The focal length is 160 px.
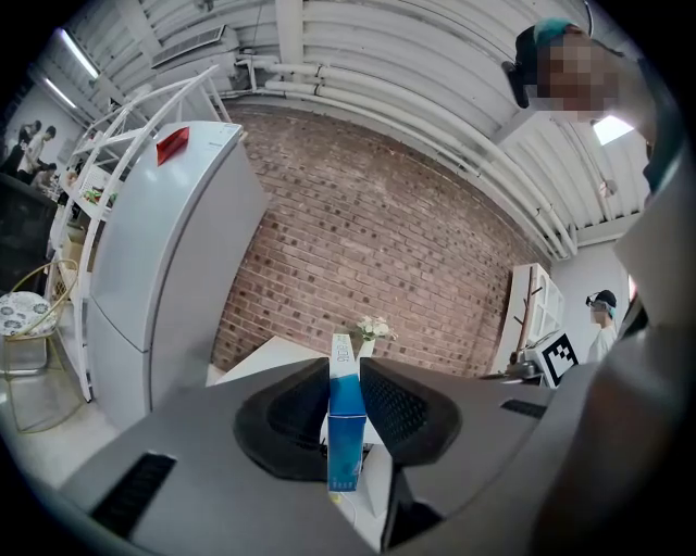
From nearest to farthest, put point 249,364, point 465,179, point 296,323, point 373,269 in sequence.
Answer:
point 249,364 < point 296,323 < point 373,269 < point 465,179

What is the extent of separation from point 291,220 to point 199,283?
2.149ft

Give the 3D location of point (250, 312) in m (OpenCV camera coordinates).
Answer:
(-0.587, 0.214, 0.926)

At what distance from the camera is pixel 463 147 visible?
97.6 centimetres

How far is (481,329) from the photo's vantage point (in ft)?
3.737

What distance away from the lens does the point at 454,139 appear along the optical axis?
962 millimetres

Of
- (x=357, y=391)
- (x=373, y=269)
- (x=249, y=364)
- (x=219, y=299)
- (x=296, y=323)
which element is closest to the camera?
(x=357, y=391)

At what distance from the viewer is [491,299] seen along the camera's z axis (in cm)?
118.0

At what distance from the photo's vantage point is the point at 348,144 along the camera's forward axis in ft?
3.693

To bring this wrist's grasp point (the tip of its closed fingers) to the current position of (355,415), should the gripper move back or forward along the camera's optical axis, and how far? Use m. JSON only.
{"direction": "back", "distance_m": 0.026}

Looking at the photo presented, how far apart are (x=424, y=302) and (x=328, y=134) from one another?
1.549 m

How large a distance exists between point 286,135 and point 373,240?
1.160 metres

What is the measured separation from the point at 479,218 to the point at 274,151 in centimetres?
186.5

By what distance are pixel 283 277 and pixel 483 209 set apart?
1886 mm

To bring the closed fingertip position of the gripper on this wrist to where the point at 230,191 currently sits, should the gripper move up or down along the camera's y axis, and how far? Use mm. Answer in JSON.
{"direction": "up", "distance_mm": 410}

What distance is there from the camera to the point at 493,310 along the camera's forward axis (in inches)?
46.29

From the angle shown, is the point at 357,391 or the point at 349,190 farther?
the point at 349,190

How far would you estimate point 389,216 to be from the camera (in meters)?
1.102

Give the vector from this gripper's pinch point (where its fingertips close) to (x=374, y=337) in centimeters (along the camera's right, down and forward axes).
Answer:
(15.5, 28.0, 77.2)

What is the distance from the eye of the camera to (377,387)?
0.279 feet

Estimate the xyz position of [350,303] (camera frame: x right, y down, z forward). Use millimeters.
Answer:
(33, 161, 1012)

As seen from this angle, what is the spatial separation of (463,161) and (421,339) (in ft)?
5.097

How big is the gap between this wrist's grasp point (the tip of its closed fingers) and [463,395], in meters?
0.075

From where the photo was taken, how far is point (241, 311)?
3.015ft

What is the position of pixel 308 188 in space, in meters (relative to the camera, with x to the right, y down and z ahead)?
(-0.257, -0.623, 1.044)

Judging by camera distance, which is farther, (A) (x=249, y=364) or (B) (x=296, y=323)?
(B) (x=296, y=323)

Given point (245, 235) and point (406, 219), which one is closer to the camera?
point (245, 235)
